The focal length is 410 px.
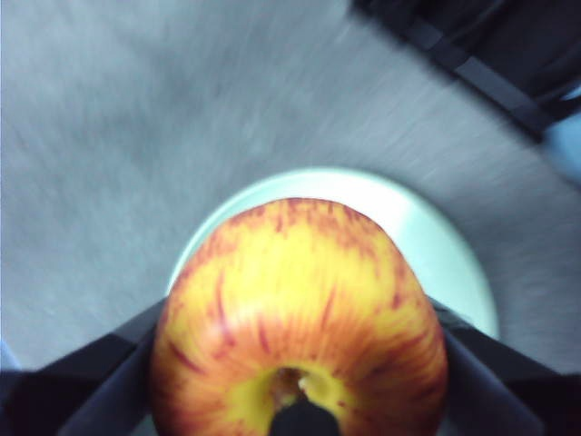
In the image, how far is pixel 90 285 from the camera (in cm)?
29.5

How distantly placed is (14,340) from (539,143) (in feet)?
1.28

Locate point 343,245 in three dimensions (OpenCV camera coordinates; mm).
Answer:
(10, 6, 90)

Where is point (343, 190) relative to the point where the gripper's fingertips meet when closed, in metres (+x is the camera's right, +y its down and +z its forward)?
(0.030, -0.043, 0.136)

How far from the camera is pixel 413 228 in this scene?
25.7 centimetres

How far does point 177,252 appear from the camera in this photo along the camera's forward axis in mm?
290

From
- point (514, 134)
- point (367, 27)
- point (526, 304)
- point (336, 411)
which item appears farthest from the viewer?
point (367, 27)

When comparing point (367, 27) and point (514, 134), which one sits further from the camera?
point (367, 27)

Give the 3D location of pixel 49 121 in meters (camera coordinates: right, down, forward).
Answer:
(-0.196, -0.076, 0.325)

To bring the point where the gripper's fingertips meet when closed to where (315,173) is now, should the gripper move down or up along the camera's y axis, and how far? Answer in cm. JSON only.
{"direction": "up", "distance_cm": 5.4}

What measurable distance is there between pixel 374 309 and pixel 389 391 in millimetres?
19

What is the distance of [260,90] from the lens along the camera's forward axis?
30.6cm

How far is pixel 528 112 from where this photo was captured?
0.855ft

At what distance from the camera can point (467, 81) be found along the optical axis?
27.9 cm

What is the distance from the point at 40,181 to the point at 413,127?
0.28m

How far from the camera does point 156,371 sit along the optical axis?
0.09 metres

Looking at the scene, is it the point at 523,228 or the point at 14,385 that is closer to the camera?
the point at 14,385

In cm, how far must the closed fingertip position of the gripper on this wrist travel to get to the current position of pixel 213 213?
16.4

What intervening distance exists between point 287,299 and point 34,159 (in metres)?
0.32

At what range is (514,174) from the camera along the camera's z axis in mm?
273

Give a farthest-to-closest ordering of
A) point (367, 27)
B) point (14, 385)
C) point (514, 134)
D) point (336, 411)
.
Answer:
1. point (367, 27)
2. point (514, 134)
3. point (336, 411)
4. point (14, 385)

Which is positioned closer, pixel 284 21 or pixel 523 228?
pixel 523 228

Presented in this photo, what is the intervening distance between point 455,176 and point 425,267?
2.67 inches

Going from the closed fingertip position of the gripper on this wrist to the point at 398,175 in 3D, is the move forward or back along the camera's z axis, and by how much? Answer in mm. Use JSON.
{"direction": "forward", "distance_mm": 148}

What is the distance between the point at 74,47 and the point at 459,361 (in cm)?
36.6

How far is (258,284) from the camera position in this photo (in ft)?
0.28

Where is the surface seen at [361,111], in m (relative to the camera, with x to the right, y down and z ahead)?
(0.046, -0.076, 0.294)
